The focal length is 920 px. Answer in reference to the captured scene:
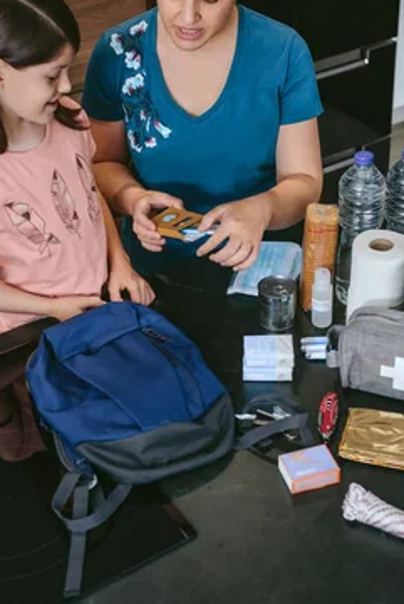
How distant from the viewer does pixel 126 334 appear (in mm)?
1285

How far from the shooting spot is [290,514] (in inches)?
44.8

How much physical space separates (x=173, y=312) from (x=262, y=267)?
175 millimetres

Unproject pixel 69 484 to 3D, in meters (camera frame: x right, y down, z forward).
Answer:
(-0.16, 0.22, 1.14)

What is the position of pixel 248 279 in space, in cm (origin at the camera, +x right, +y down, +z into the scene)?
(8, -4, 153)

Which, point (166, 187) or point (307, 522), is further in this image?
point (166, 187)

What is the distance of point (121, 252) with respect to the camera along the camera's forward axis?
1629 mm

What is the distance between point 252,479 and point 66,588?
0.27 m

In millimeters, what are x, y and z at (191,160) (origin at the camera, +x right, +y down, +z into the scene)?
(-19, -268, 1733)

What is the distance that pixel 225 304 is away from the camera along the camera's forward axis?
58.8 inches

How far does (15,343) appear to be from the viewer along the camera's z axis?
4.65 ft

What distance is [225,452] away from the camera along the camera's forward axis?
1189 millimetres

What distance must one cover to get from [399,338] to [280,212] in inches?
17.4

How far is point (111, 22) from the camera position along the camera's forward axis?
2562mm

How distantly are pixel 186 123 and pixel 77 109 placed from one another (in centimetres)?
21

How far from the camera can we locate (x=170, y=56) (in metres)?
1.68

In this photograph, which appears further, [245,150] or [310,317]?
[245,150]

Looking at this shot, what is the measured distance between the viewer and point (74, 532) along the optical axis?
1109 millimetres

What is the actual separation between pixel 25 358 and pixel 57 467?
0.23 metres

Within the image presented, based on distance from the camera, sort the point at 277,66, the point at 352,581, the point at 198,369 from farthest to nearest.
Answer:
the point at 277,66 → the point at 198,369 → the point at 352,581

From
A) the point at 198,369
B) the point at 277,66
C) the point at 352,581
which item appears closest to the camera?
the point at 352,581

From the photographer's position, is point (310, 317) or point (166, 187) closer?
point (310, 317)

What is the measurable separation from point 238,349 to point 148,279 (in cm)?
27
